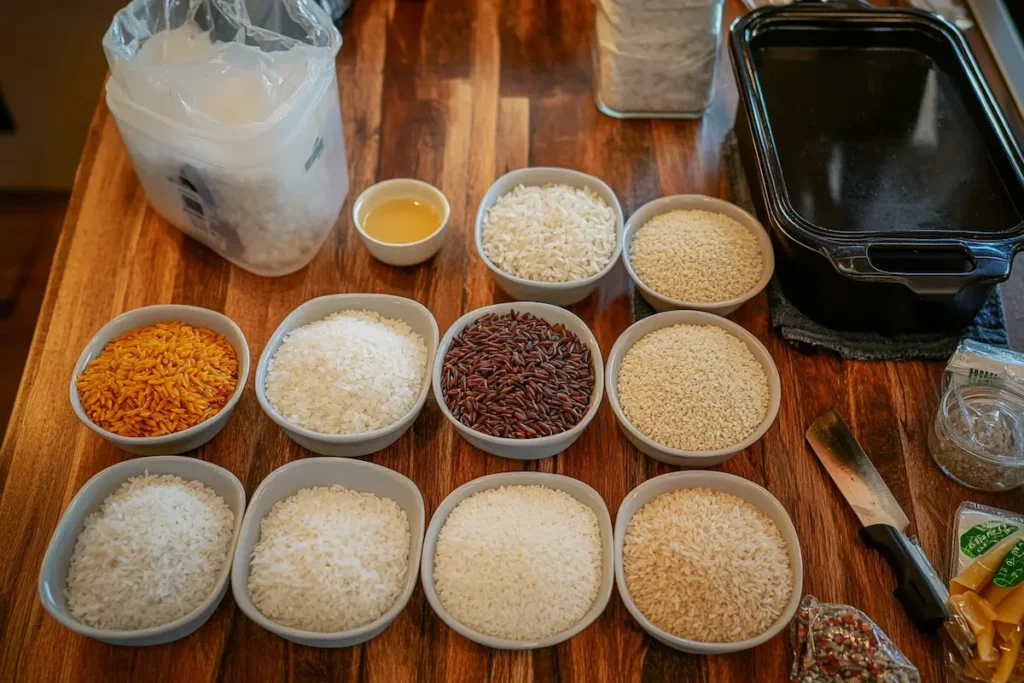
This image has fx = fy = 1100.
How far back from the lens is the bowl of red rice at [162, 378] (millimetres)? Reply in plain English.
Somewhere near 757 millimetres.
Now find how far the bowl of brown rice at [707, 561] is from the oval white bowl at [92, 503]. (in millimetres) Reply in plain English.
Roughly 395 millimetres in a straight line.
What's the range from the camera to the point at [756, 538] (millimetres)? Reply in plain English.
Its depth is about 700 millimetres.
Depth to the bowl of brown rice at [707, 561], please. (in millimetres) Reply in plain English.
686 millimetres, roughly.
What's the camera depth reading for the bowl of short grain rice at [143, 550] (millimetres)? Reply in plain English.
The depth is 680 millimetres.
